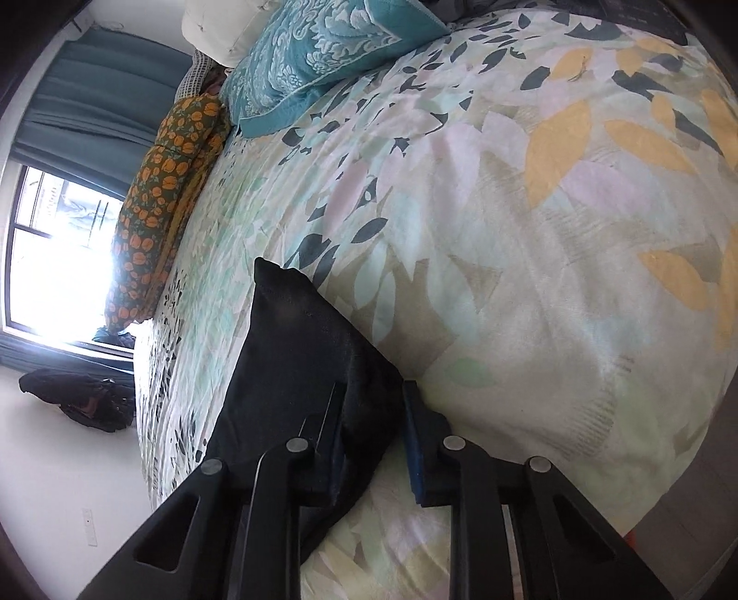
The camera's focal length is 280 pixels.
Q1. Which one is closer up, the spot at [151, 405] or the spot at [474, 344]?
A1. the spot at [474, 344]

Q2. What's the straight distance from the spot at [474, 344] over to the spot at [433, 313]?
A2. around 2.3 cm

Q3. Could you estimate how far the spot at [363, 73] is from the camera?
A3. around 22.8 cm

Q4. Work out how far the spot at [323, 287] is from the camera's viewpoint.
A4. around 17.3 cm

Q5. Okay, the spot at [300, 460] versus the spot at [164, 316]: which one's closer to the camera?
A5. the spot at [300, 460]

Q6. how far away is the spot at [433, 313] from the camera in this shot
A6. around 11.3 cm

